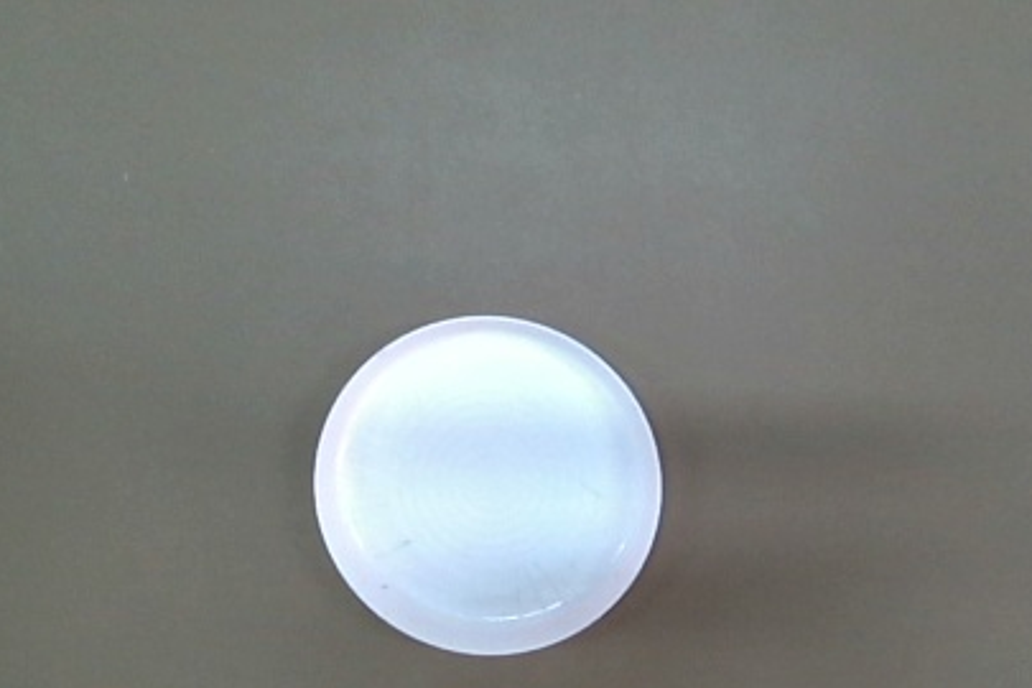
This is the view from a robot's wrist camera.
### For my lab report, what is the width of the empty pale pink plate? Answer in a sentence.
From the image, the width of the empty pale pink plate is estimated at 18.7 cm.

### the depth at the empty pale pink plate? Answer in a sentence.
The distance from the camera to the empty pale pink plate is 54.2 cm.

